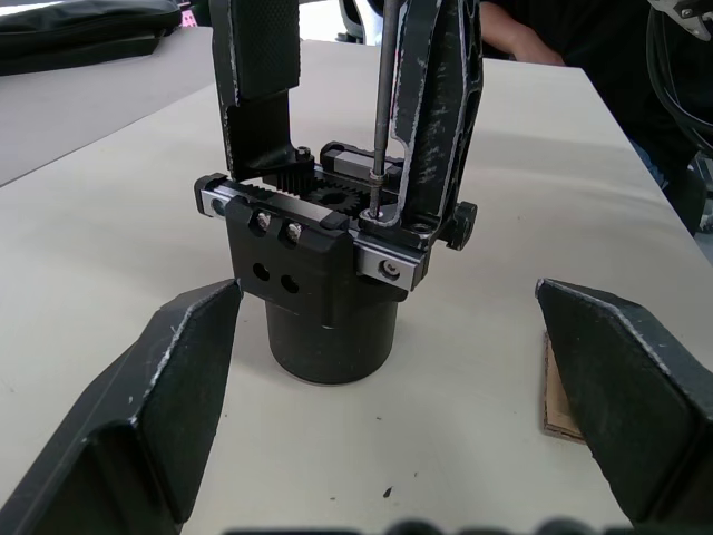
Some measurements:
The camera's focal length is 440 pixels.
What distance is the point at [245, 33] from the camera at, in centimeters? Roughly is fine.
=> 11
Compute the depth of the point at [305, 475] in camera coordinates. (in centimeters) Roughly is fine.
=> 13
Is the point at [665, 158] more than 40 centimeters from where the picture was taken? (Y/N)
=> Y
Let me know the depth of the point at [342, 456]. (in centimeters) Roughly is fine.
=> 13
